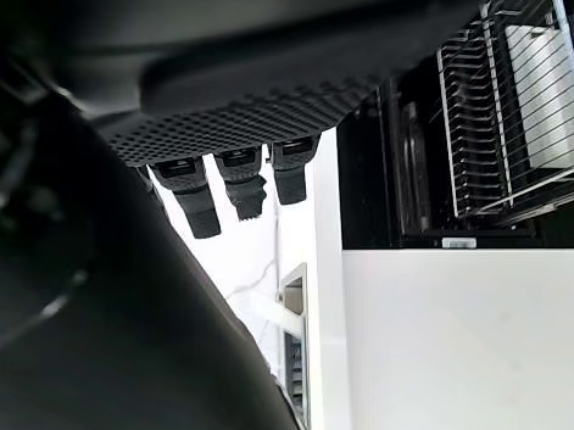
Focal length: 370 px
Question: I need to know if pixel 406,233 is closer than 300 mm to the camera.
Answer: Nope

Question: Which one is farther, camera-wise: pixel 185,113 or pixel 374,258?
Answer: Pixel 374,258 sits farther back.

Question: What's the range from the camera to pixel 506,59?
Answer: Close to 602 mm.

